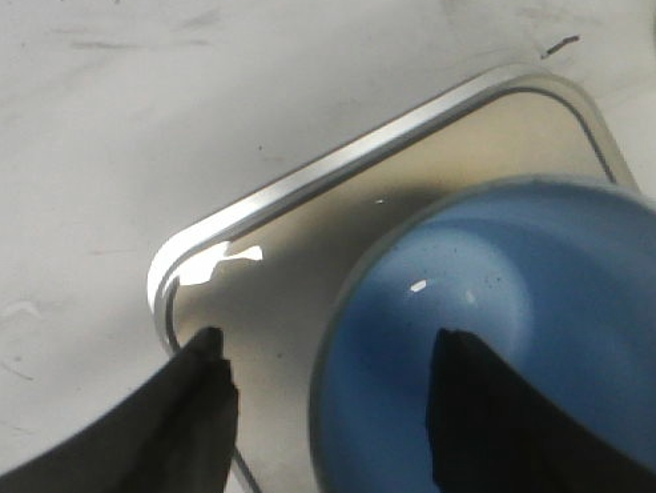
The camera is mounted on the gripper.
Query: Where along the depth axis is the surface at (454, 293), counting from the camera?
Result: That's 18.2 centimeters.
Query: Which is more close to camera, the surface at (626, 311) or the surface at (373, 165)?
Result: The surface at (626, 311), it seems.
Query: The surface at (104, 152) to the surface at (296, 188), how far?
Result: 7.3 centimeters or so.
